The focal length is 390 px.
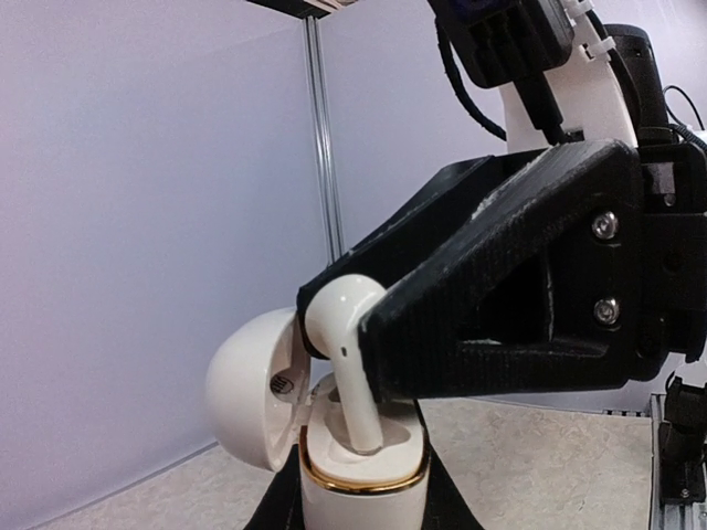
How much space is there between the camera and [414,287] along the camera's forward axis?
66 millimetres

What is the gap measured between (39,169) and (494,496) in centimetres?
81.7

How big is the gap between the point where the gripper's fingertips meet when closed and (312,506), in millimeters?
40

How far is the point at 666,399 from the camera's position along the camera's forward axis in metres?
0.394

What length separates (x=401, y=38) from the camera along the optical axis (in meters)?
0.777

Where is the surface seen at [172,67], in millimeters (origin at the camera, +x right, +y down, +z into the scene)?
(-345, -377, 622)

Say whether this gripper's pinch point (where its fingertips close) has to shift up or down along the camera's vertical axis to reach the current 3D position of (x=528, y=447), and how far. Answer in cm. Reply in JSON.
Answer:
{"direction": "down", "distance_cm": 24.3}

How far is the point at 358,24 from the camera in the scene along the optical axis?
83.7cm

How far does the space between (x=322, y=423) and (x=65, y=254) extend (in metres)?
0.611

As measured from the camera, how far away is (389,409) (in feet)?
0.231

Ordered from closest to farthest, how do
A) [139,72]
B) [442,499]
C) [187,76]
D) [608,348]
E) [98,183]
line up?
[442,499]
[608,348]
[98,183]
[139,72]
[187,76]

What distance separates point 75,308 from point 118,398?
0.167m

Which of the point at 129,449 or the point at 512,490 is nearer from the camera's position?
the point at 512,490

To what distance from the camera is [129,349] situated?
571 mm

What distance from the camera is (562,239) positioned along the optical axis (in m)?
0.088

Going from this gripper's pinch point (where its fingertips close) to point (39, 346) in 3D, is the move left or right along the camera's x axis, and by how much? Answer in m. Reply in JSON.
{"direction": "left", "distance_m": 0.478}

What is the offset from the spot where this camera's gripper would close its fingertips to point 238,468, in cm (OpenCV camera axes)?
(-19.8, 29.2, 48.5)

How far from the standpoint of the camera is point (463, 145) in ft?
2.452

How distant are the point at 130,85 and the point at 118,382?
1.682ft

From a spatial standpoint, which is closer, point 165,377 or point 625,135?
point 625,135

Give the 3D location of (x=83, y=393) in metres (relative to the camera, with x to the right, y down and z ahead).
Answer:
(-0.434, 0.205, 0.497)

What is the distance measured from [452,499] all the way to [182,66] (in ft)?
2.623

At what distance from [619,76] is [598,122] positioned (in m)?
0.019

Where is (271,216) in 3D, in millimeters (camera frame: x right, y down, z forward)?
(-181, -106, 831)

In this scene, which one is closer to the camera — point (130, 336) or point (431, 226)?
point (431, 226)

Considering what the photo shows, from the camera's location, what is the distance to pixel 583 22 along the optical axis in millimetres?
95

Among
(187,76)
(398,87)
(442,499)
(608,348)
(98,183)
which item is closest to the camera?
(442,499)
